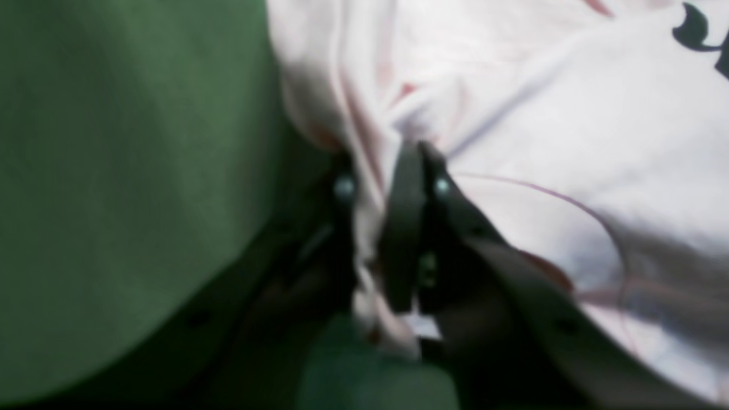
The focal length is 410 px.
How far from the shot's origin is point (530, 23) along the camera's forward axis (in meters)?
0.168

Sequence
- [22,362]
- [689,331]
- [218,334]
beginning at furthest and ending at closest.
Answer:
[689,331] → [22,362] → [218,334]

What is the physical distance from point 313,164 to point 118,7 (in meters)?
0.092

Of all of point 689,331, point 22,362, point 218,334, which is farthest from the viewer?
point 689,331

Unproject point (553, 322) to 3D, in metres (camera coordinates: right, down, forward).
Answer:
(0.030, 0.018, 0.064)

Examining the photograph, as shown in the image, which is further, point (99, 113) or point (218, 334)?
point (99, 113)

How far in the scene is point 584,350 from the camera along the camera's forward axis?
0.059 m

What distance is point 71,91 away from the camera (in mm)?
147

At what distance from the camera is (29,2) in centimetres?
14.7

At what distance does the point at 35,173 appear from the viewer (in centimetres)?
14.4

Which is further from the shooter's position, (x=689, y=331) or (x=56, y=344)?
(x=689, y=331)

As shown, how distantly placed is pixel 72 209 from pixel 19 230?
0.057 feet

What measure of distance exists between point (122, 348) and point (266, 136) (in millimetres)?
90

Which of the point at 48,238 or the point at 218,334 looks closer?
the point at 218,334

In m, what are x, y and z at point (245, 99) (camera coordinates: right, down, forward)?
(-0.045, -0.041, 0.157)

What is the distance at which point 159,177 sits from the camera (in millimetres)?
150

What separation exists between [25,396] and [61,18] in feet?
0.429

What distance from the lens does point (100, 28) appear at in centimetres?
15.0

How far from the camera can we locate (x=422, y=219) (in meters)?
0.099

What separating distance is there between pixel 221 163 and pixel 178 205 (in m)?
0.021

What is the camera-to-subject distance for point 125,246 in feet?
0.483

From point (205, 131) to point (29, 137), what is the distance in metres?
0.057

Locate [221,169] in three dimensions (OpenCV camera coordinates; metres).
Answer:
(-0.053, -0.013, 0.154)
